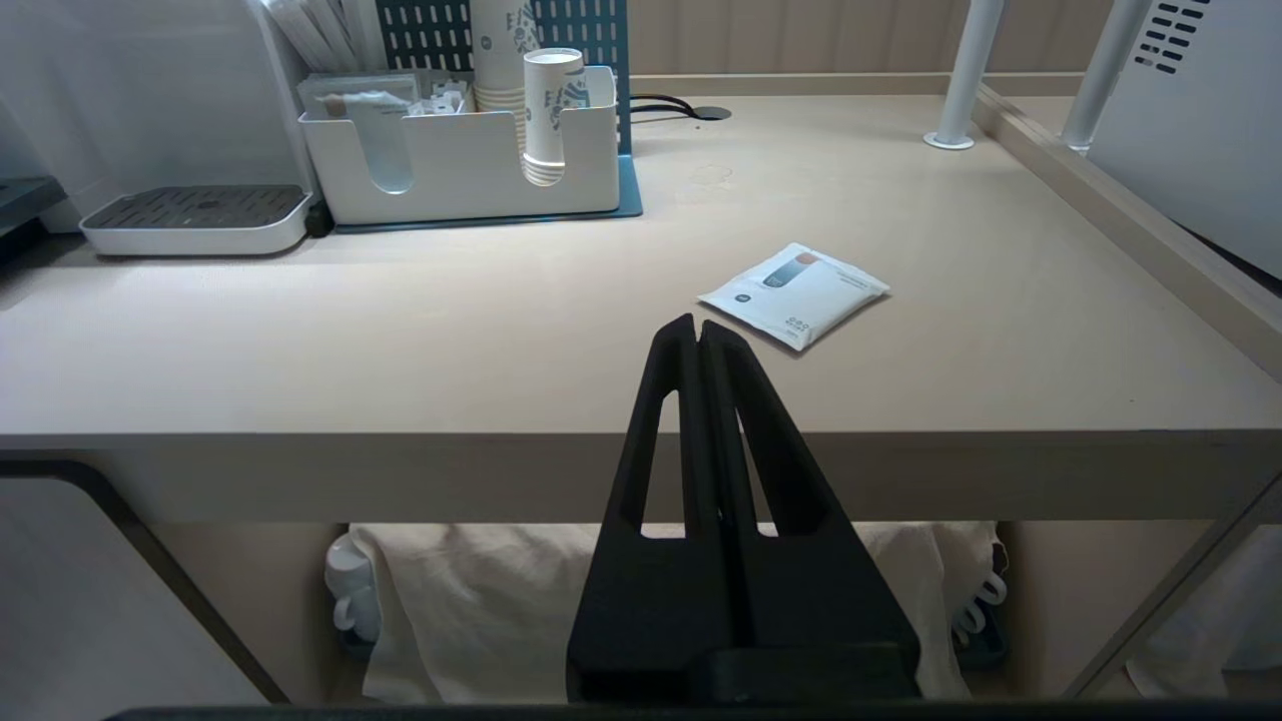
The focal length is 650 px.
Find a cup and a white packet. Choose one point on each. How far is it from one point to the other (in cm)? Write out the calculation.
Cup: pixel (554, 66), depth ≈ 56.1 cm
White packet: pixel (794, 296), depth ≈ 50.9 cm
Gap across the image ≈ 28.2 cm
Depth gap = 56.1 - 50.9 = 5.2 cm
Straight-line distance = √(gap across the image² + depth gap²) = √(28.2² + 5.2²) = 28.7 cm
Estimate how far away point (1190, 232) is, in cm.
58.0
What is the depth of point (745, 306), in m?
0.50
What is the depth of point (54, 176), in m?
0.59
